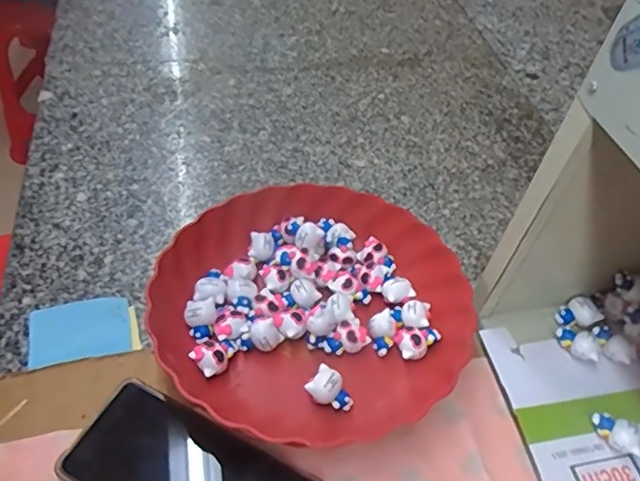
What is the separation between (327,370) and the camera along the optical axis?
1.326 ft

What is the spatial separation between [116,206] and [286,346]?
0.226 meters

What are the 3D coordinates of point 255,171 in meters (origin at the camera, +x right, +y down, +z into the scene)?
(-0.068, -0.073, 0.577)

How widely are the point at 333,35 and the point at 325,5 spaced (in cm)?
8.3

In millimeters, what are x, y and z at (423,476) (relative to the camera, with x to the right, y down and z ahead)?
(73, 165, 385)

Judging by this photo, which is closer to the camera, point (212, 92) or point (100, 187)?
point (100, 187)

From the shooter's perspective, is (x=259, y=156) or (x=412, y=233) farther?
(x=259, y=156)

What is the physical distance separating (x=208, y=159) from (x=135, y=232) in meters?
0.118

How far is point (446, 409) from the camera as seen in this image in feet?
1.360

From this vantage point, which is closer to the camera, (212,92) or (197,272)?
(197,272)

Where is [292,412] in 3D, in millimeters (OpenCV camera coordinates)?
(-20, 123, 395)

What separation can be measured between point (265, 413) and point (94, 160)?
325mm

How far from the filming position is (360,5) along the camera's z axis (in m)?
0.818

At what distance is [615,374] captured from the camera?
0.435m

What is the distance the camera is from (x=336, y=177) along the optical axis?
582 mm

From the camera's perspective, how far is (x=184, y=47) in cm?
71.8

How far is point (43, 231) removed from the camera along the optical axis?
49.9cm

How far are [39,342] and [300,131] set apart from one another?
0.345 m

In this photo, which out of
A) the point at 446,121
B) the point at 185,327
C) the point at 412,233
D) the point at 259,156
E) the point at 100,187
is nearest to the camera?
the point at 185,327

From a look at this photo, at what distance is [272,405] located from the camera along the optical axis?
1.316 feet

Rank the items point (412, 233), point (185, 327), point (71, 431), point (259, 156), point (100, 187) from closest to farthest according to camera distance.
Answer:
point (71, 431), point (185, 327), point (412, 233), point (100, 187), point (259, 156)

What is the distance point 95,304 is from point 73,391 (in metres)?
0.080

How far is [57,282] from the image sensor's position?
1.536 ft
